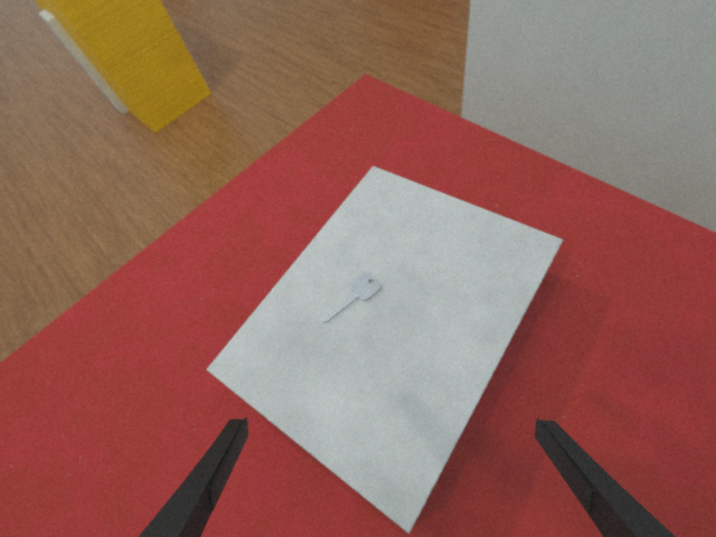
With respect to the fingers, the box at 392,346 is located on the right.
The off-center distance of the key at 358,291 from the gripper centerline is 0.5 in to the left.
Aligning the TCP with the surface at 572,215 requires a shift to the right.
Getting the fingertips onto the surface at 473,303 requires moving 2.8 in to the right, 0.1 in up and 5.9 in forward.
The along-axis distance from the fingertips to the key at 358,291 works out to 6.5 in.
